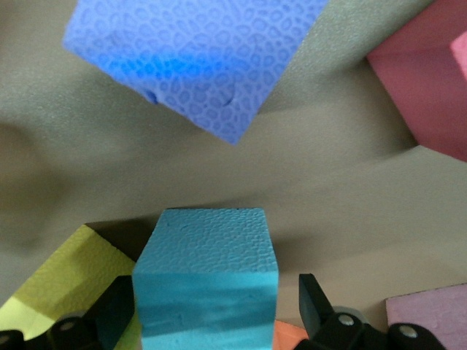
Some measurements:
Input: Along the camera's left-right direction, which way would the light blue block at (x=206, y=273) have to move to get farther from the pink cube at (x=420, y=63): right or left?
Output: left
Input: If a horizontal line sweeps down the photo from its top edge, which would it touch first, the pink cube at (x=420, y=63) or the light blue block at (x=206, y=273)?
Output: the pink cube
